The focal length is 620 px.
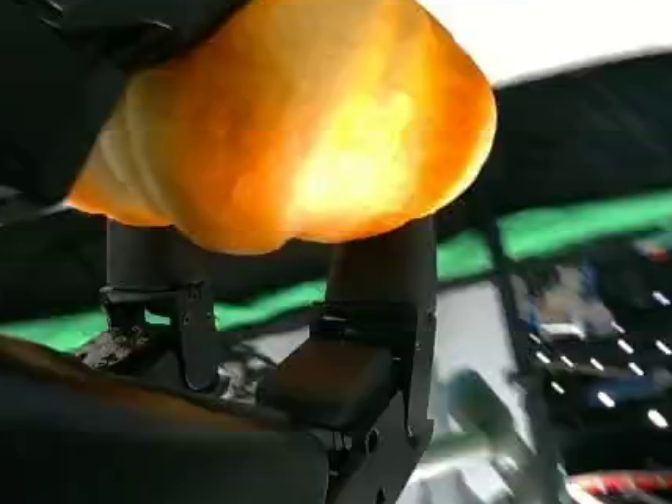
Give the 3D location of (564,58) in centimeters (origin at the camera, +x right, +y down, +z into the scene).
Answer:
(15.2, -12.9, 41.8)

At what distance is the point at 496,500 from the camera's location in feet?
4.622

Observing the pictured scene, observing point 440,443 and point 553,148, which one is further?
point 440,443

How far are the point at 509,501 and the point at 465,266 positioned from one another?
2.596 ft

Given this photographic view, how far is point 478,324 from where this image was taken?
5.024 feet

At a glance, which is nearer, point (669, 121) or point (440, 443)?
point (669, 121)

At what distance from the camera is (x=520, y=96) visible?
31.74 inches

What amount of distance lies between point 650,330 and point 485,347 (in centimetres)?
293.0

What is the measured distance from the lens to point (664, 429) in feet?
14.429

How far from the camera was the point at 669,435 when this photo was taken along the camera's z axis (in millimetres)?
4391

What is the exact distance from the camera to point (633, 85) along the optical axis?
79.6 cm

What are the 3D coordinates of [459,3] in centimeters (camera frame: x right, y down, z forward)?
(6.1, -12.3, 31.2)

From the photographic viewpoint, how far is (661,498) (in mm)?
4346

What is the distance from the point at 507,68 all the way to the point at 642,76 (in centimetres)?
48.8

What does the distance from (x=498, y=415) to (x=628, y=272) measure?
260.9 centimetres

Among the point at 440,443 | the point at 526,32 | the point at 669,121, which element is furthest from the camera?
the point at 440,443

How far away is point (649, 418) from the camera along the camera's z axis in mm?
4413

